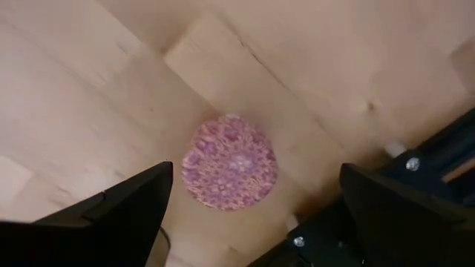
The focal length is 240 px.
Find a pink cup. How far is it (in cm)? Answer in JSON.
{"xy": [231, 172], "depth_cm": 14.6}
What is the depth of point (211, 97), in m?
0.172
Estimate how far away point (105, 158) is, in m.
0.189
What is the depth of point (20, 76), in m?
0.160
